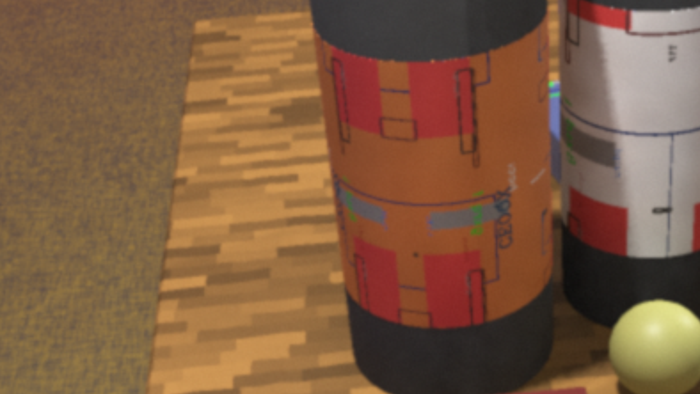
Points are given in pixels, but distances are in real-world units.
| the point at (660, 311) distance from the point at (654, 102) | 0.082 metres |
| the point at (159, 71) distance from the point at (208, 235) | 2.173 metres |
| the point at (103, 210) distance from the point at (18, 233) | 0.145 metres |
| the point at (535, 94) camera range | 0.506 metres |
